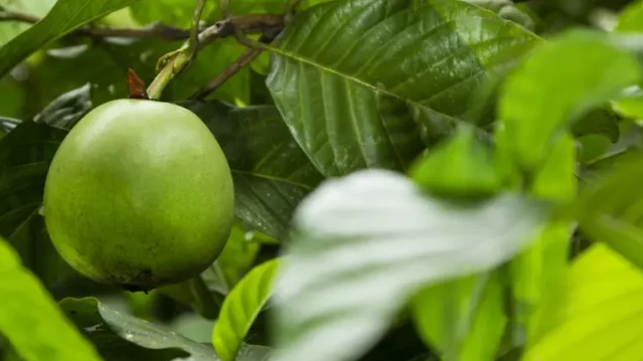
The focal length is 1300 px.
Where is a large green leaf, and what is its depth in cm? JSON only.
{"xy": [381, 258], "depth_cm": 40.8}
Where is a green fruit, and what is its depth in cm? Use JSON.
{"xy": [140, 194], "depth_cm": 59.9}
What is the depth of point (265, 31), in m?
0.754
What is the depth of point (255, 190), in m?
0.754
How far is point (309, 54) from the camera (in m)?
0.720
